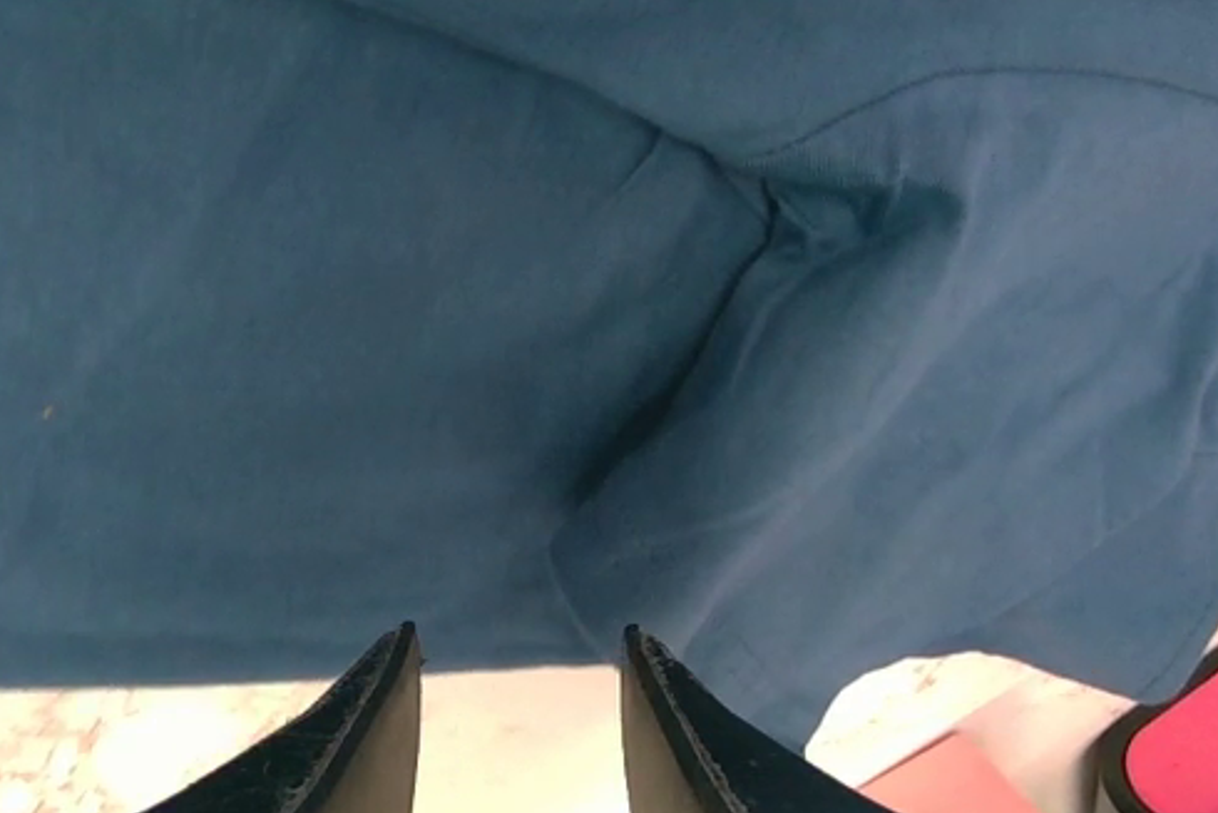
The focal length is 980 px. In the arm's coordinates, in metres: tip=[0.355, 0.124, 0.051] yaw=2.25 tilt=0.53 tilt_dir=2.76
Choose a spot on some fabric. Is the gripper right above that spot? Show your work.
Fabric: pixel (244, 292)
Going straight down, the gripper lands at: (424, 526)
Error right in the picture: about -0.024 m
Error up in the picture: about 0.049 m
Picture right, in the arm's axes = (cos(yaw), sin(yaw)) = (cos(2.25), sin(2.25)) = (-0.628, 0.778)
Picture up, in the arm's axes = (-sin(yaw), cos(yaw)) = (-0.778, -0.628)
Move = error right * picture right + error up * picture up = -0.024 * (-0.628, 0.778) + 0.049 * (-0.778, -0.628) = (-0.023, -0.049) m
New position = tip + move = (0.355, 0.124) + (-0.023, -0.049) = (0.332, 0.075) m
Length of the move = sqrt((-0.023)^2 + (-0.049)^2) = 0.054 m
Lined up (within 0.02 m)? 0.054 >= 0.02, so no
